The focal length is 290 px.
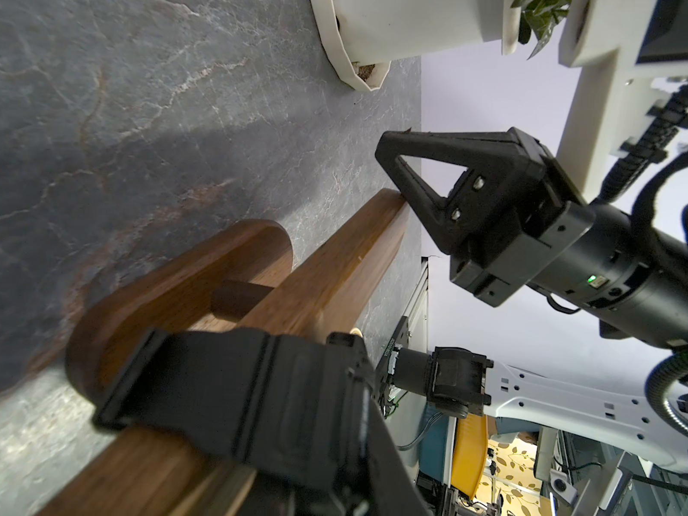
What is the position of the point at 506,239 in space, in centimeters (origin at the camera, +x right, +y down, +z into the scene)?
(7.6, -0.8, 14.4)

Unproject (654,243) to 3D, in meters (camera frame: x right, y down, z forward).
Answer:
(0.141, -0.006, 0.144)

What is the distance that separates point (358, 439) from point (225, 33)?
196 millimetres

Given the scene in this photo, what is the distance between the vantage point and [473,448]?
755mm

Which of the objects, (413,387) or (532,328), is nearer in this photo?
(413,387)

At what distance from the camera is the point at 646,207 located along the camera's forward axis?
5.60 inches

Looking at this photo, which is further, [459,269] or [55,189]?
[459,269]

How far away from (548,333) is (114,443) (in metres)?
0.845

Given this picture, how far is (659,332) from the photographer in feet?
0.513

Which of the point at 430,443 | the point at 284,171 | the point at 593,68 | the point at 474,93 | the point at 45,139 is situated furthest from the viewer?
the point at 430,443

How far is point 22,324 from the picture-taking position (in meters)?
0.094

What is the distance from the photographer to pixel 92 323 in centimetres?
10.8

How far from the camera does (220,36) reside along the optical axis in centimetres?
15.6

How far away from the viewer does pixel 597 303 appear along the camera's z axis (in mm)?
162

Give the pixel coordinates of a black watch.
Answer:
[259,394]

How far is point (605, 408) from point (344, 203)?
1.232 feet

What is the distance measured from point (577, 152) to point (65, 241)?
223 millimetres

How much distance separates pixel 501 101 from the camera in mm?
549
